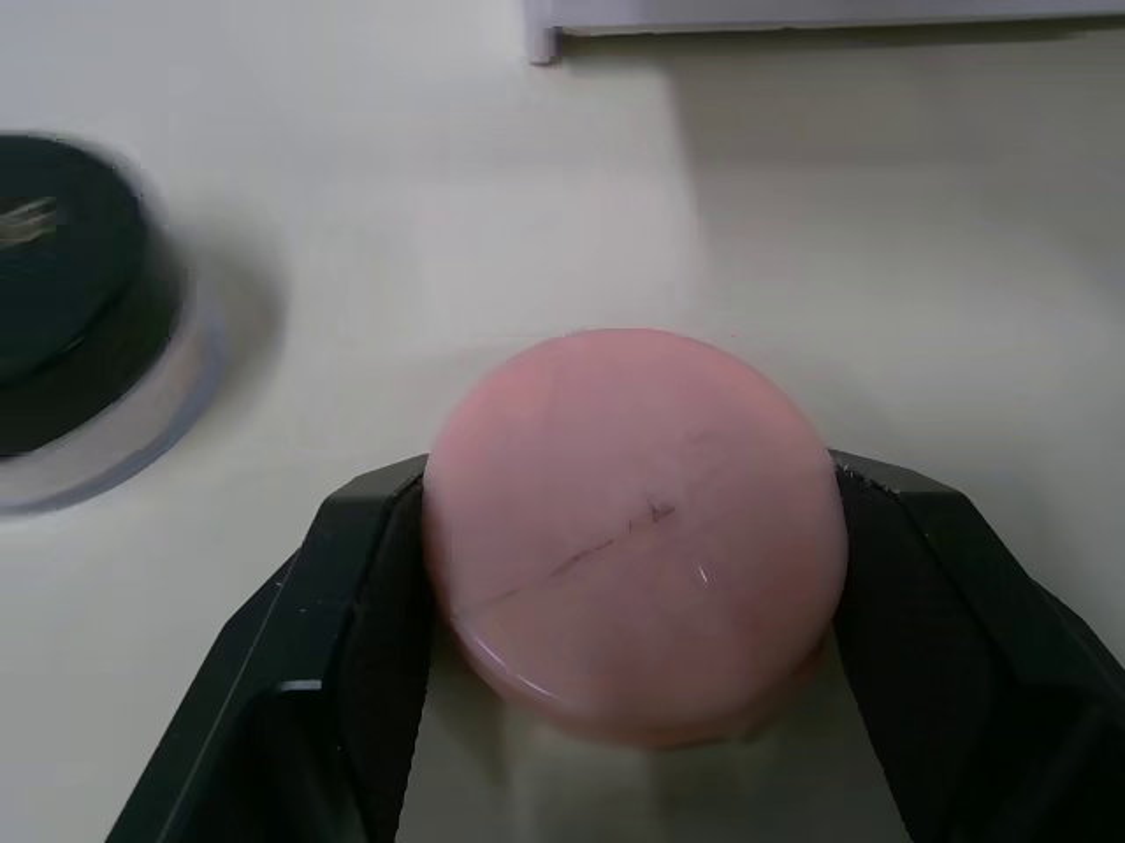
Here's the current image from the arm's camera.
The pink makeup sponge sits 82 millimeters from the camera.
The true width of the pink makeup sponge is 50 millimeters.
